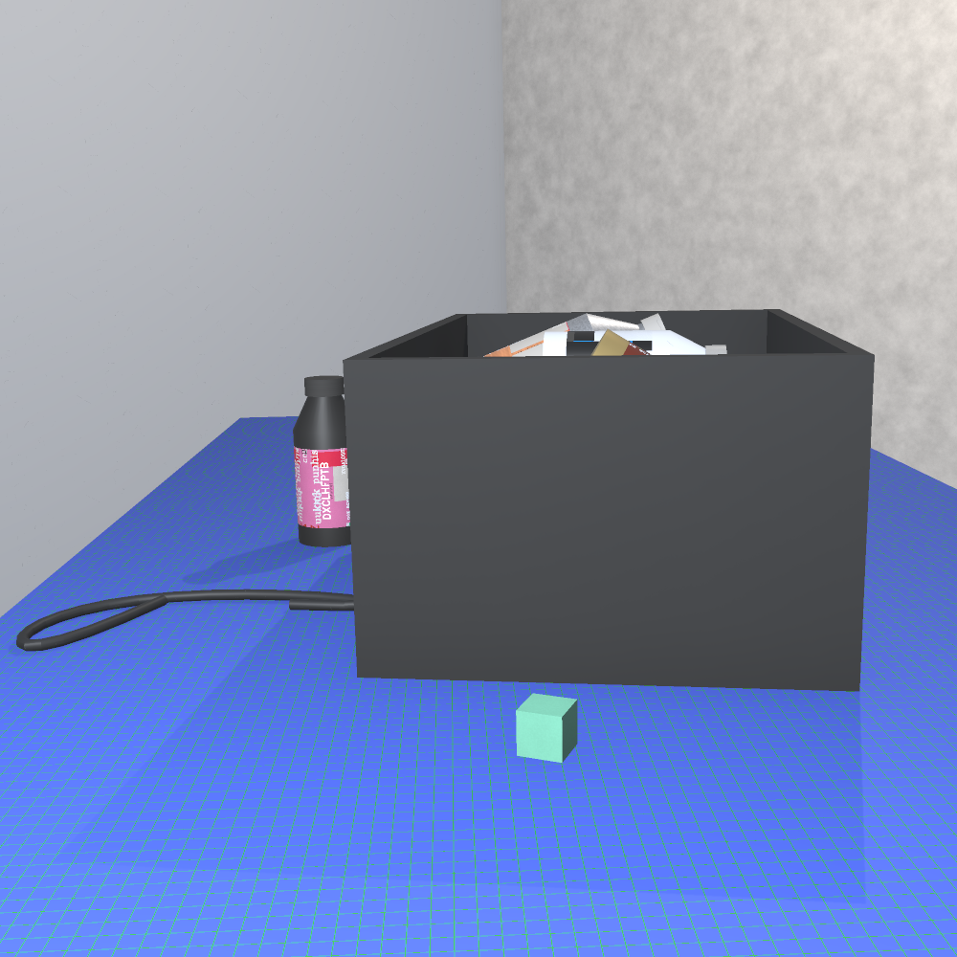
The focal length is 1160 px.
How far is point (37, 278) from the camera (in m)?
2.99
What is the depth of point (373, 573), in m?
0.61
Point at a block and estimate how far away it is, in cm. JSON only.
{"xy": [546, 727], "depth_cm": 51.5}
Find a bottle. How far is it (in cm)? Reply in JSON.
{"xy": [322, 464], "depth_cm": 88.2}
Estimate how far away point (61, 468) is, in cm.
310.1
